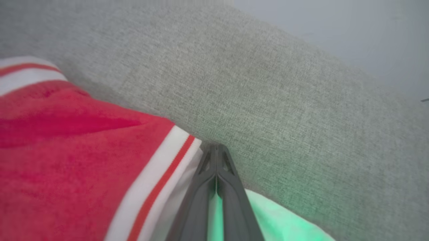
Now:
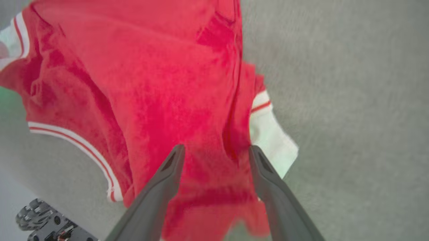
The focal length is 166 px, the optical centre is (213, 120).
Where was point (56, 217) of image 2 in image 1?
out of view
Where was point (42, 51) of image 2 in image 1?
out of view
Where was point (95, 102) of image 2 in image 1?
out of view
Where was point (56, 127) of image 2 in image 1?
out of view
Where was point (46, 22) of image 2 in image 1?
out of view
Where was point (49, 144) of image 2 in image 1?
out of view
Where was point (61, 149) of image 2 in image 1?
out of view
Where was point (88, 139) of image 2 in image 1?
out of view
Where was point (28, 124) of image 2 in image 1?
out of view
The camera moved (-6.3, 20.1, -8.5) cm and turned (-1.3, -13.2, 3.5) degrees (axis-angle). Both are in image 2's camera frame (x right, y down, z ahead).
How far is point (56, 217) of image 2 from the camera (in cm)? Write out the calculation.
Same point in image 1: out of view, so can't triangulate
Depth by eye ≈ 48.6 cm
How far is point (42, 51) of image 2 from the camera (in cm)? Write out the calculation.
Same point in image 1: out of view, so can't triangulate
Depth by eye ≈ 20.5 cm
